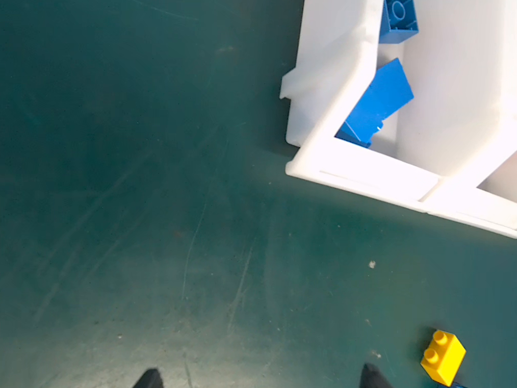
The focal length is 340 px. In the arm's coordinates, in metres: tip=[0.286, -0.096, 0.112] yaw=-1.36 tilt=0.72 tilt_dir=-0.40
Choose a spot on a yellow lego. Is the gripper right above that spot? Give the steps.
Yellow lego: pixel (444, 354)
Spot straight below the gripper: (170, 293)
Gap right in the picture: about 0.205 m
Gap up in the picture: about -0.060 m
Picture right, in the arm's axes = (cos(yaw), sin(yaw)) = (cos(-1.36), sin(-1.36)) = (0.209, -0.978)
Picture up, in the arm's axes = (-sin(yaw), cos(yaw)) = (0.978, 0.209)
Move = gap right * picture right + gap up * picture up = 0.205 * (0.209, -0.978) + (-0.060) * (0.978, 0.209) = (-0.016, -0.213) m
New position = tip + move = (0.286, -0.096) + (-0.016, -0.213) = (0.270, -0.309) m
Distance to move = sqrt((-0.016)^2 + (-0.213)^2) = 0.214 m
Lined up (within 0.02 m)? 0.214 >= 0.02, so no
